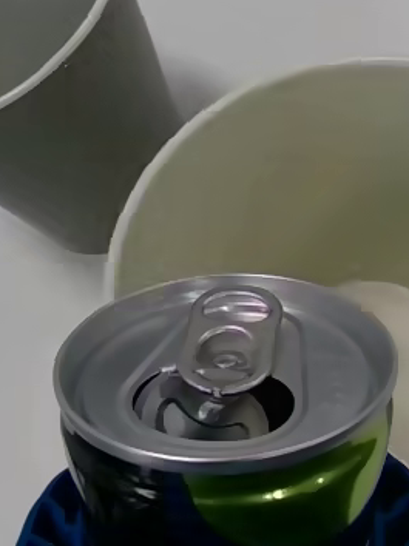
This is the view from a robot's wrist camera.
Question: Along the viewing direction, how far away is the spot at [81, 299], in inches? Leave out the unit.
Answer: 21.0

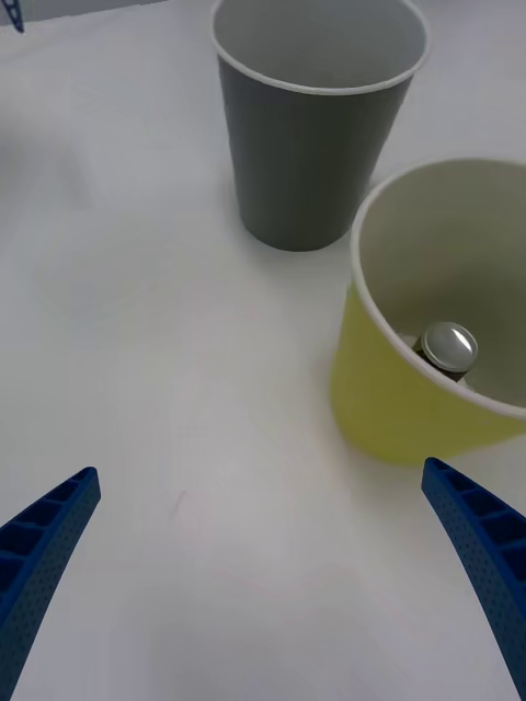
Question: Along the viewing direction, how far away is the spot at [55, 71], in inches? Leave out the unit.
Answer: 28.2

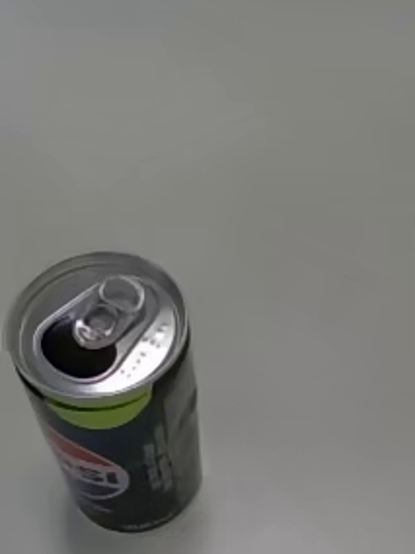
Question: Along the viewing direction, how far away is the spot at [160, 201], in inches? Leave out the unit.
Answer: 15.4

